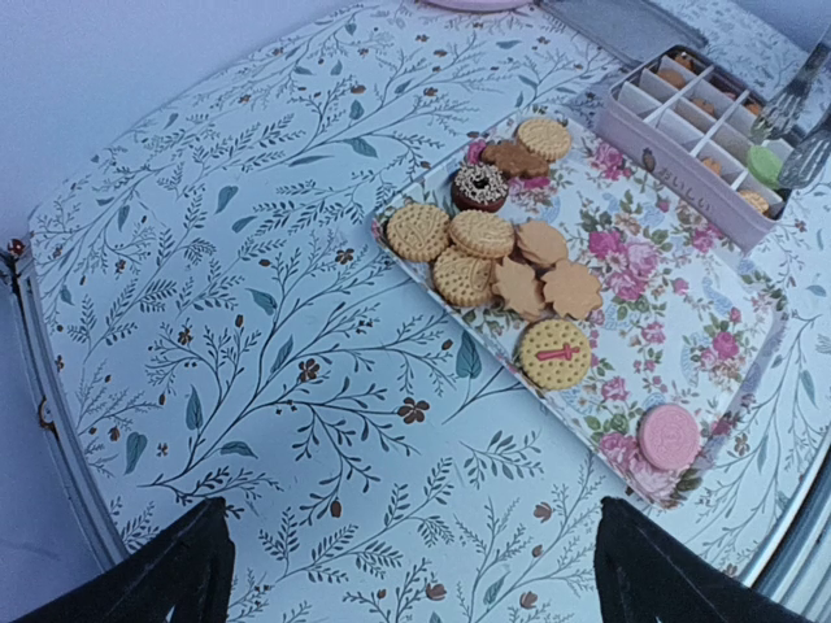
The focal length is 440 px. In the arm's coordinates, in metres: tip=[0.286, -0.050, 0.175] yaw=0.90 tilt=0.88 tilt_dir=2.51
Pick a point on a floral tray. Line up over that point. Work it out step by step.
Floral tray: pixel (684, 331)
Where the gripper would land: (429, 509)
Error right in the image ≈ 0.189 m
Error up in the image ≈ 0.108 m
Image right, in the arm's axes = (cos(yaw), sin(yaw)) = (cos(0.90), sin(0.90)) = (0.622, 0.783)
Image up, in the arm's axes = (-sin(yaw), cos(yaw)) = (-0.783, 0.622)
Move = error right · image right + error up · image up = 0.189 · (0.622, 0.783) + 0.108 · (-0.783, 0.622) = (0.033, 0.215) m
Target = tip + move = (0.286, -0.050) + (0.033, 0.215) = (0.319, 0.165) m
Distance to move = √(0.033² + 0.215²) = 0.218 m
Lined up before the move (within 0.02 m)? 0.218 ≥ 0.02, so no
